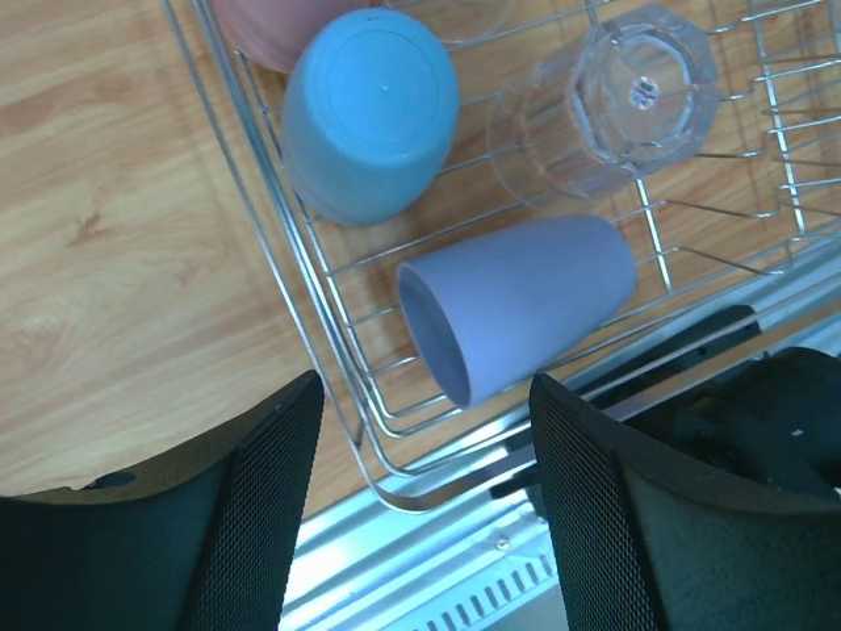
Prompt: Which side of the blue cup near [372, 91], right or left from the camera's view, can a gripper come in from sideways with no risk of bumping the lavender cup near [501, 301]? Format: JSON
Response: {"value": "left"}

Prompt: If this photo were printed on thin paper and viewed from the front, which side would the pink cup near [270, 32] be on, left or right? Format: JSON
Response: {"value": "left"}

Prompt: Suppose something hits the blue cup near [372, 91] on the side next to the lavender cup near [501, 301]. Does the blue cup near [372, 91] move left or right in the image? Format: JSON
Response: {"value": "left"}

